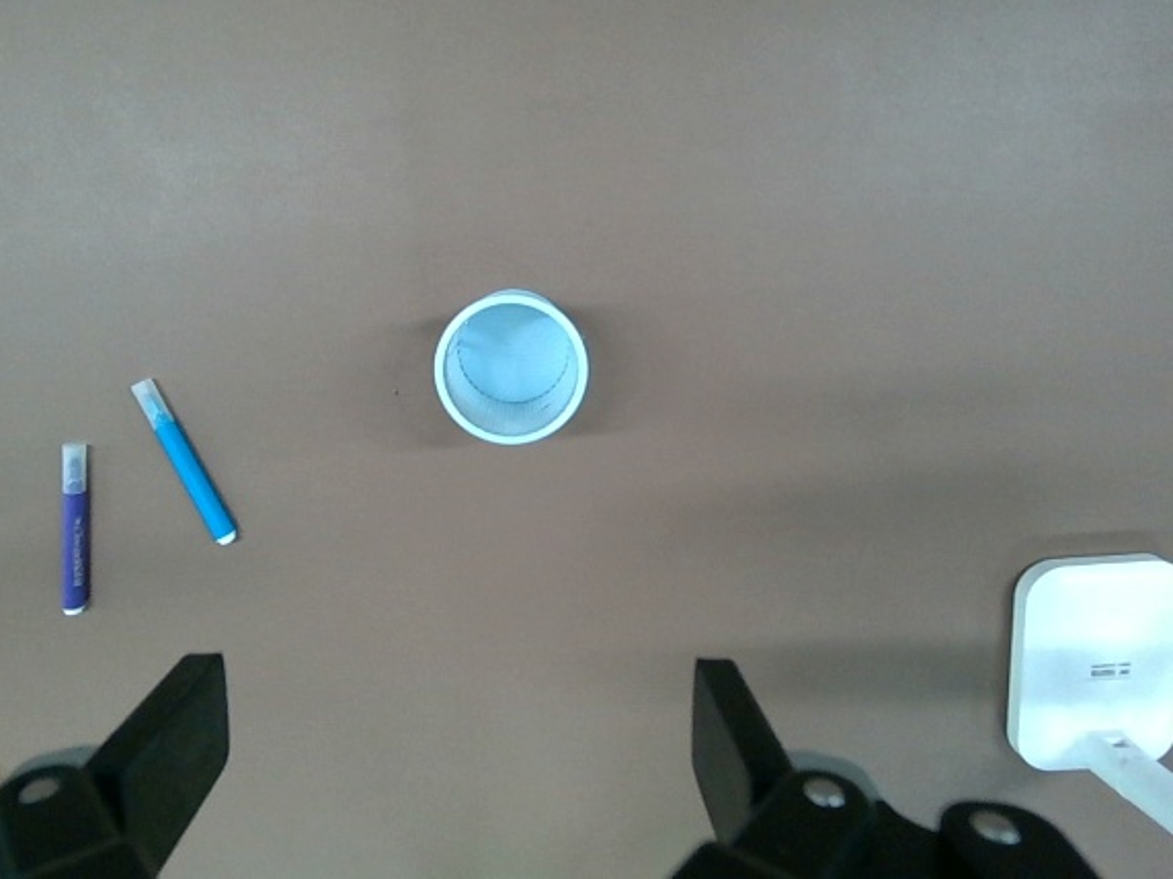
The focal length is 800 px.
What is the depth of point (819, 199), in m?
0.541
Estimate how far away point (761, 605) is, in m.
0.595
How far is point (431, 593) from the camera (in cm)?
59.7
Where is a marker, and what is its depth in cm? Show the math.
Location: (154, 406)
Edges: (140, 381), (230, 542)
Apparent size = sqrt((230 - 140)**2 + (542 - 381)**2) = 184 px
Real size ~ 13.4 cm
Depth = focal length * real size / apparent size = 800 * 13.4 / 184 = 58.3 cm
